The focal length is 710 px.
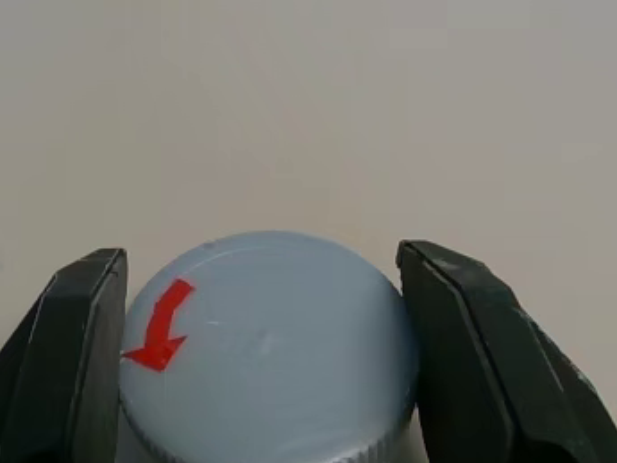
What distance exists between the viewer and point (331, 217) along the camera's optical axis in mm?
154

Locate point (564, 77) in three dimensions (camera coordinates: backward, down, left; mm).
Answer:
(-182, -38, -62)

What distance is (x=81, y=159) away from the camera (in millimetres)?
170

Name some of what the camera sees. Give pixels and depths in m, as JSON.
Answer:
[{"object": "grey cap", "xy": [267, 369], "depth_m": 0.109}]

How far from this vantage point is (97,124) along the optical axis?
0.179 metres

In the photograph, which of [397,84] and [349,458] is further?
[397,84]

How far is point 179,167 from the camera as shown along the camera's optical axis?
0.547 ft

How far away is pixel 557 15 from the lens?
0.201 meters

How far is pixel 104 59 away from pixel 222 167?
2.39 inches

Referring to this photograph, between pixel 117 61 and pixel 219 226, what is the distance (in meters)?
0.073

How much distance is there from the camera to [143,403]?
10.6 cm

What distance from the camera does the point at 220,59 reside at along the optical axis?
7.67 inches

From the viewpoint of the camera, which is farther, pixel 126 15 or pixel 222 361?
pixel 126 15

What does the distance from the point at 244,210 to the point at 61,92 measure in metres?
0.071

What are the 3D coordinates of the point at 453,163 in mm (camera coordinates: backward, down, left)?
(-164, -15, -32)

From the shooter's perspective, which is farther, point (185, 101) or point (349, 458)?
point (185, 101)

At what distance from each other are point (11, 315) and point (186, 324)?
0.161 ft

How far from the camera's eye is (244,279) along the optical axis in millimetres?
119
